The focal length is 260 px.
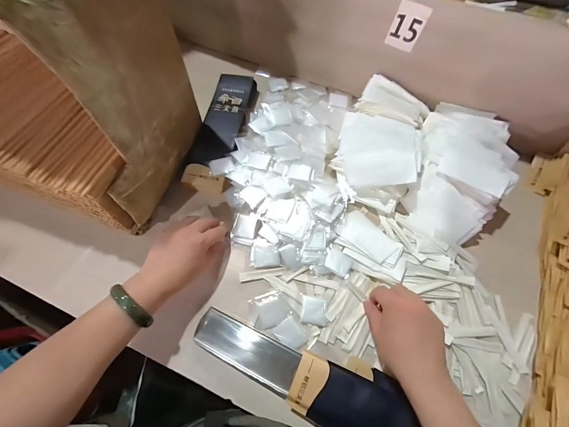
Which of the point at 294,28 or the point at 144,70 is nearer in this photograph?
the point at 144,70

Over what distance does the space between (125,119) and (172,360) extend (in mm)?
343

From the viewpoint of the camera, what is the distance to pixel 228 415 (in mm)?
349

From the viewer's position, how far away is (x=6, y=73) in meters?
0.421

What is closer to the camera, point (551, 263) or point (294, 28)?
point (551, 263)

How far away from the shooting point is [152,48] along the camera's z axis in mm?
340

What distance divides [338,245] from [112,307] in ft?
1.090

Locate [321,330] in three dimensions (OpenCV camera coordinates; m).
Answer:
(0.055, 0.178, 0.393)

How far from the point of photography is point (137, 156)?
0.365m

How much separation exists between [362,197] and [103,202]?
1.318 feet

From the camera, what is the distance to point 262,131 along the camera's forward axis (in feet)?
1.660

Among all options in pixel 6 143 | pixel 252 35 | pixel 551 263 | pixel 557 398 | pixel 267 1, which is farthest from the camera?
pixel 252 35

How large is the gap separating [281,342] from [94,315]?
0.247 meters

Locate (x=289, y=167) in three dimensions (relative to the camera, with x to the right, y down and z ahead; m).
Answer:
(0.009, -0.084, 0.472)

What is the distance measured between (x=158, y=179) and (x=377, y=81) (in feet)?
1.439

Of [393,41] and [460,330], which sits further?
[393,41]

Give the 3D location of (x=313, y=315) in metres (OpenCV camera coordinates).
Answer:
(0.044, 0.156, 0.397)

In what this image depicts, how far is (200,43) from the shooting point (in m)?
0.656

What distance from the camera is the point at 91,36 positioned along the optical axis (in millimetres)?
263

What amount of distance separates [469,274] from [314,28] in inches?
21.07

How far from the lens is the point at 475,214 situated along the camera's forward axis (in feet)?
1.380

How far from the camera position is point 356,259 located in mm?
430

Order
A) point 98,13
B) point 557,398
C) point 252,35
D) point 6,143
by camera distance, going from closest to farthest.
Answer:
1. point 98,13
2. point 557,398
3. point 6,143
4. point 252,35
